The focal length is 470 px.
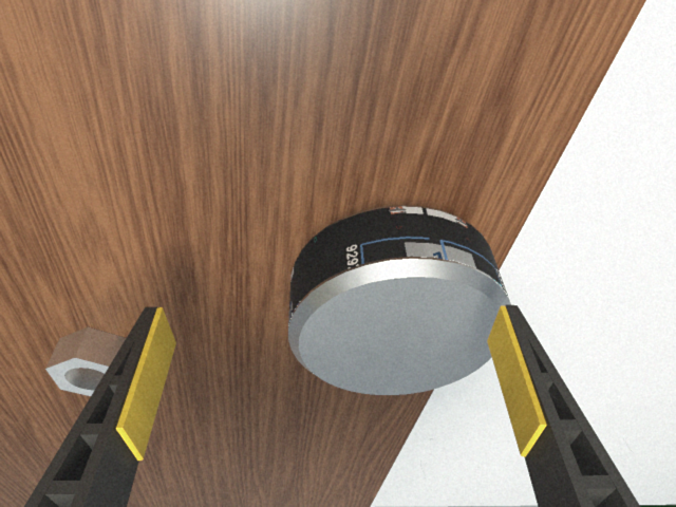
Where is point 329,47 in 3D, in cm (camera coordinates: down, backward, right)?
(-5.8, -13.3, -0.3)

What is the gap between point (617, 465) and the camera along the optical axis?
1.230ft

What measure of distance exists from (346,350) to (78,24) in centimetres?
13.3

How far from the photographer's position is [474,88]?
0.14 m

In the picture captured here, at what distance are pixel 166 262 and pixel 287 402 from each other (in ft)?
0.42

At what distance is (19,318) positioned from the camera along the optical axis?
21.5 centimetres

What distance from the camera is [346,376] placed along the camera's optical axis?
19.2 cm

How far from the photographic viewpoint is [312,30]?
0.13 m

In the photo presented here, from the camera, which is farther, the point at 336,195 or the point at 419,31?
the point at 336,195

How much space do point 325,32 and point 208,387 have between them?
20.2 cm

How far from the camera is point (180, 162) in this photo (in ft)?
0.52

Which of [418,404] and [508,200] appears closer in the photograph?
[508,200]

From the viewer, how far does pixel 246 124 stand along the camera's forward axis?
5.87 inches

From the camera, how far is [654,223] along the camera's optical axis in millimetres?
189

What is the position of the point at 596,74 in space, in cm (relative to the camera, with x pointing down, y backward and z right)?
(-5.4, -14.1, 7.7)

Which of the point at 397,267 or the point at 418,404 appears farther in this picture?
the point at 418,404

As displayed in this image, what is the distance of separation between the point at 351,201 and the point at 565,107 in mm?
76

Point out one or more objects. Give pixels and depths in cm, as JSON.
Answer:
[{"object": "can", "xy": [394, 301], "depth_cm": 15.9}, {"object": "nut", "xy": [82, 354], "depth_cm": 21.1}]
